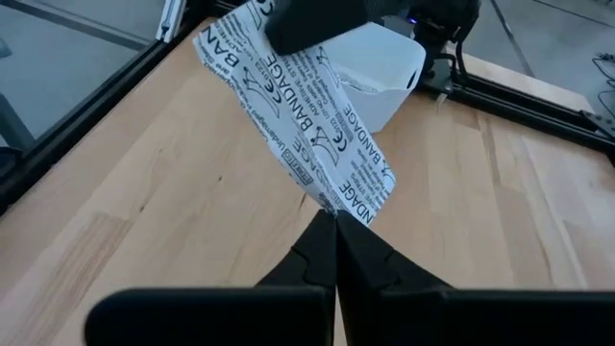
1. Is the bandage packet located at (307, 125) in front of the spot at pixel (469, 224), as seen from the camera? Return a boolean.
True
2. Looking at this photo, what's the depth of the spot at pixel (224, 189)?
The depth is 31.3 cm.
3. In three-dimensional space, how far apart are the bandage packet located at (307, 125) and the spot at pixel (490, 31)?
About 384.6 cm apart.
